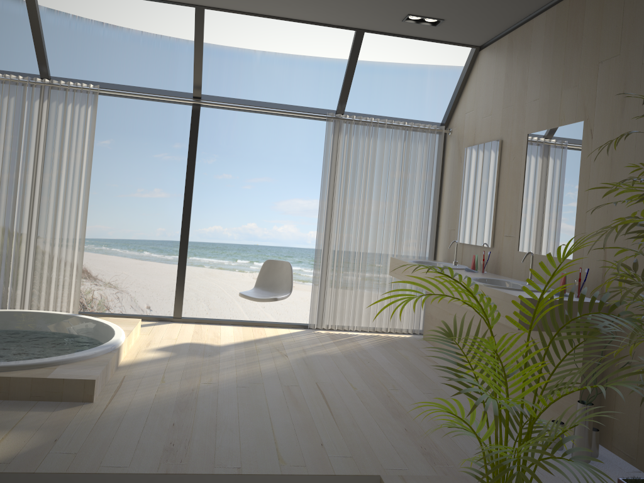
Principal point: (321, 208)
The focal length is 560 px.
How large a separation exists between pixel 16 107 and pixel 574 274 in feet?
15.2

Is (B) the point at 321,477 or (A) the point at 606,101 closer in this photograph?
(B) the point at 321,477

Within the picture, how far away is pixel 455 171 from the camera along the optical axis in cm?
535

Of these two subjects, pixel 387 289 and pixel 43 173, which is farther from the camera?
pixel 387 289

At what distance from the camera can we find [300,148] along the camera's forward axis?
15632mm

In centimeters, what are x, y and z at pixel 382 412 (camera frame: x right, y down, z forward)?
(35, 120, 326)

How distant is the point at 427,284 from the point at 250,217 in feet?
37.8

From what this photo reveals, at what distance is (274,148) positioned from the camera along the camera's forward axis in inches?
614

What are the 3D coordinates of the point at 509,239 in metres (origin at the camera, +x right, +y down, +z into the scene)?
(1.42, 0.24, 4.22)

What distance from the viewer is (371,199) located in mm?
5388

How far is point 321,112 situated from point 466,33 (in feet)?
5.03

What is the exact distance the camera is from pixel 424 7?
4224 mm

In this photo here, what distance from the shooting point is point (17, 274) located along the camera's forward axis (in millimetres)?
4859

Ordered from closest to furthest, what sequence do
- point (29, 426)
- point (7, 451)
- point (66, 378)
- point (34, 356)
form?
point (7, 451)
point (29, 426)
point (66, 378)
point (34, 356)

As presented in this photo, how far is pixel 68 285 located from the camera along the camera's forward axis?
4.98 metres

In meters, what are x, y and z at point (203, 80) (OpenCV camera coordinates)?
(-3.25, -3.51, 15.26)

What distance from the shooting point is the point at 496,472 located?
1742 millimetres

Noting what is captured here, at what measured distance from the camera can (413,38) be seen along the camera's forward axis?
4.90m

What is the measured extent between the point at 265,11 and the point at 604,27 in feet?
8.37

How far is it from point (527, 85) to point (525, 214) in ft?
3.18

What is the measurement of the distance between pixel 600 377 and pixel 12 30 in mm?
14167

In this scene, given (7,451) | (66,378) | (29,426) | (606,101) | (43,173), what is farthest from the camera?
(43,173)

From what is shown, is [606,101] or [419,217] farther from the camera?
[419,217]
